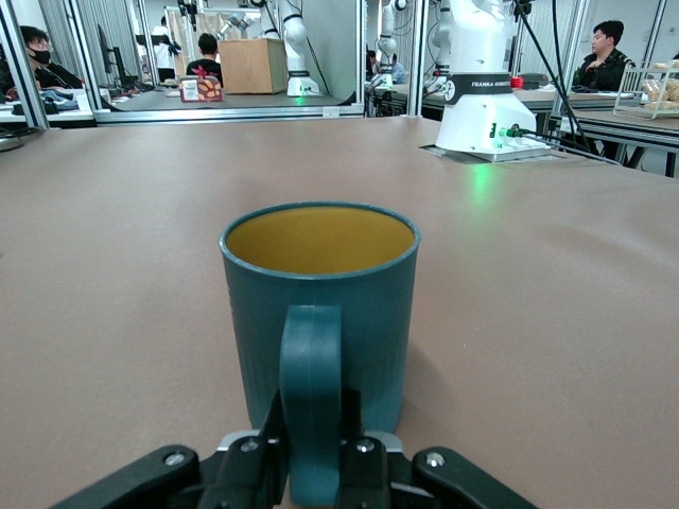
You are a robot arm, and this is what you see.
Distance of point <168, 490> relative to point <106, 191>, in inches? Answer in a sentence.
Going straight from point <106, 191> to point <168, 490> covers 24 in.
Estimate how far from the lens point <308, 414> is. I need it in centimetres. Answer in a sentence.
The distance between the lens and point <308, 414> is 12 cm.
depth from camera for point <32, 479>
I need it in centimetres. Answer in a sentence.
Point <32, 479> lies at roughly 17 cm from the camera.
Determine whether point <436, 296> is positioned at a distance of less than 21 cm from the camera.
no
